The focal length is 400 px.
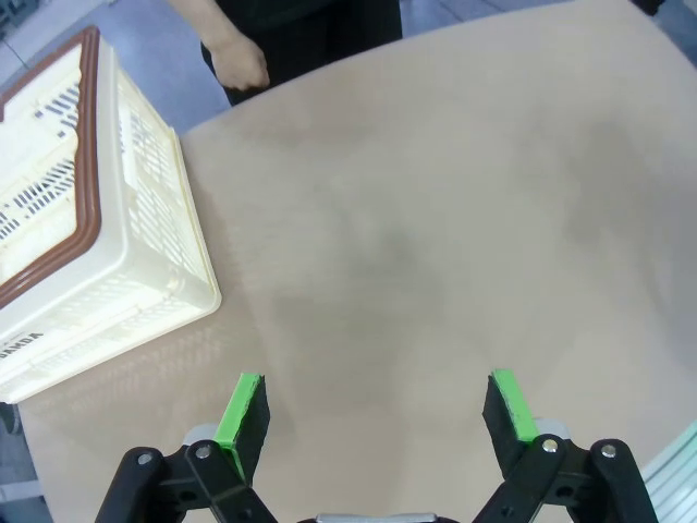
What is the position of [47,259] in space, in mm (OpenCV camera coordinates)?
(-186, -6, 196)

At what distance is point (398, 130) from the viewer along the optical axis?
427 mm

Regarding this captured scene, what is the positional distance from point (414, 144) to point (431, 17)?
1.669 metres

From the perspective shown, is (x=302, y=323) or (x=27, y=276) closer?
(x=27, y=276)

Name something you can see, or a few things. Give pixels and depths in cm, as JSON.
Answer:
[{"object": "Shopping basket", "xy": [151, 274], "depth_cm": 27.5}, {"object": "table", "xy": [435, 218], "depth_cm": 39.3}]

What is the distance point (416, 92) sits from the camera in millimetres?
440

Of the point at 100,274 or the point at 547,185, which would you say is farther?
the point at 547,185

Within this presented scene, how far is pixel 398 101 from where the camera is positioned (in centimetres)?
43.9

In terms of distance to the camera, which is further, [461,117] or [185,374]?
[461,117]

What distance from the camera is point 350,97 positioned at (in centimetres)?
44.8

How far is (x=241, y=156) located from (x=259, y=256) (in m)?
0.129

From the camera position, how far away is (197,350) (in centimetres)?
38.2

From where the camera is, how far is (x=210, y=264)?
405 millimetres

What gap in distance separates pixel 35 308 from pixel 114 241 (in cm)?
9.5

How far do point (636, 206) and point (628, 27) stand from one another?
1.257 ft

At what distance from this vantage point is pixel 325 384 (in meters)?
0.360

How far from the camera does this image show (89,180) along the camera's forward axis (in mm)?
209

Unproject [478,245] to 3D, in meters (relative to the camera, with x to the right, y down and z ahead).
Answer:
(0.132, -0.023, 0.380)
